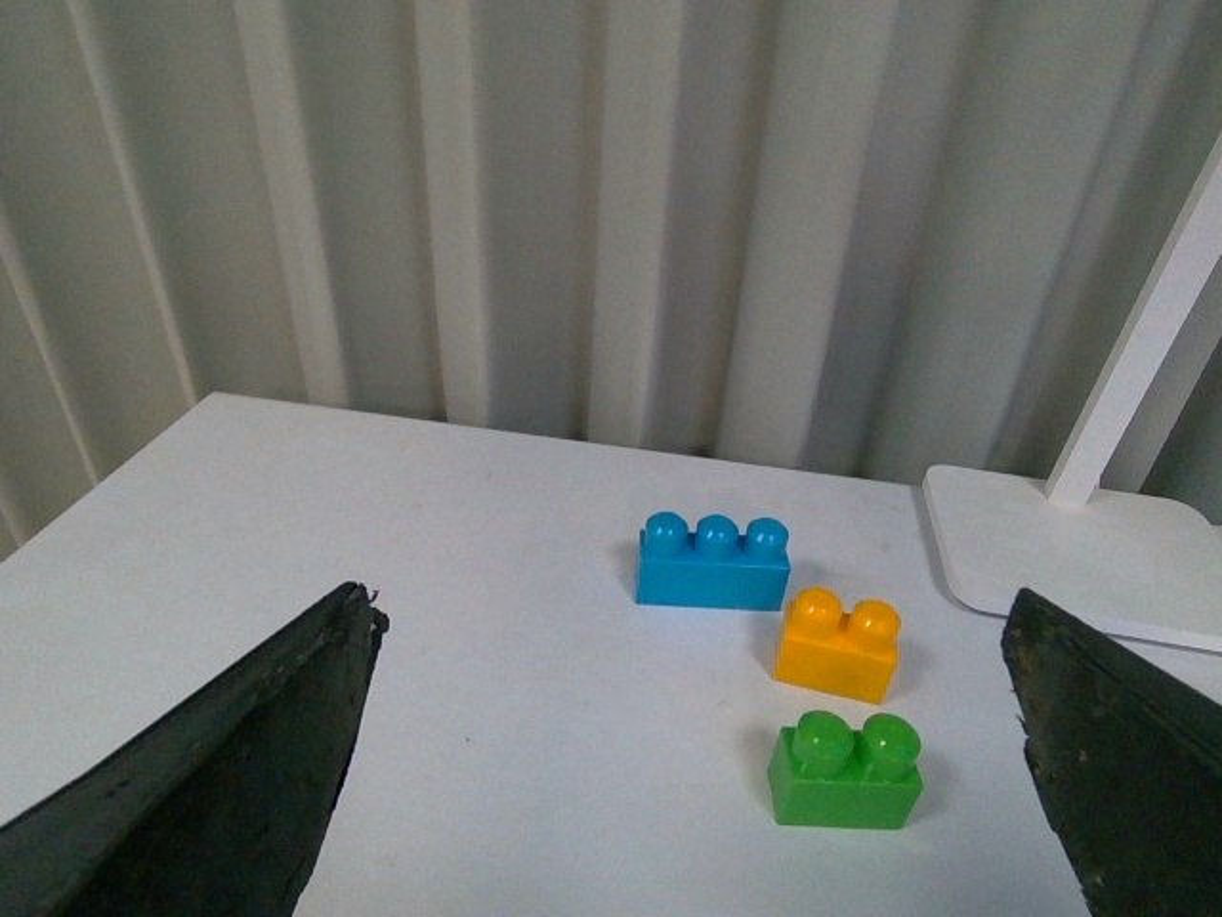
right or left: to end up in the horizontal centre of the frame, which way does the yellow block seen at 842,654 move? left
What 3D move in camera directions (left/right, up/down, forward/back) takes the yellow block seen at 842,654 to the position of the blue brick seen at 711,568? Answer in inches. 2.7 left, 1.7 up, 2.2 forward
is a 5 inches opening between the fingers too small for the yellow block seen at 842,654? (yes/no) no
